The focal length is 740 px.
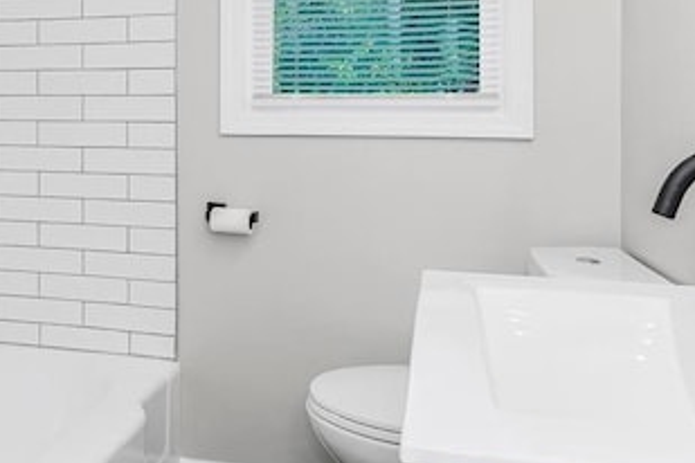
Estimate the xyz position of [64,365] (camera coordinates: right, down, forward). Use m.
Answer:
(-0.91, 0.43, 2.33)

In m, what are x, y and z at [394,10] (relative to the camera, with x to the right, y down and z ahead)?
(0.14, -0.68, 2.21)

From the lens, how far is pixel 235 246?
2318 millimetres

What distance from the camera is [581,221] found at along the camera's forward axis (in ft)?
7.17

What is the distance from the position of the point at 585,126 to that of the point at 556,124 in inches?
3.0

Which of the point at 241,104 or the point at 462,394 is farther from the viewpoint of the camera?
the point at 241,104

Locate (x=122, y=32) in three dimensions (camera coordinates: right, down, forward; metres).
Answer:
(-0.72, -0.64, 2.24)

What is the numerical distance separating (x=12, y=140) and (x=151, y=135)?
1.66ft

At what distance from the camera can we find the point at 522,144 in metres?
2.17

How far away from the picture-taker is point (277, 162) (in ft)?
7.41

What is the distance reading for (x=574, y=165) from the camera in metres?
2.16

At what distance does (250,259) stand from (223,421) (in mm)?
528

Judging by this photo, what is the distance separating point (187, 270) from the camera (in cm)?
235

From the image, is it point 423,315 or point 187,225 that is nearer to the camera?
point 423,315

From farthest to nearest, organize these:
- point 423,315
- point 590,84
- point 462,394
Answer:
point 590,84
point 423,315
point 462,394

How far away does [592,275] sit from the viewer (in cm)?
181

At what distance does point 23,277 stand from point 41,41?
80cm

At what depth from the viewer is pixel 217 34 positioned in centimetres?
221

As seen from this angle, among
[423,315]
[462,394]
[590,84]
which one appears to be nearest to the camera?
[462,394]

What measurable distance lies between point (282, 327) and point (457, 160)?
74 cm

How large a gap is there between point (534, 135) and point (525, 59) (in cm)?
22

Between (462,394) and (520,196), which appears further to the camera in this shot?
(520,196)

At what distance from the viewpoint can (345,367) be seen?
2.30 metres
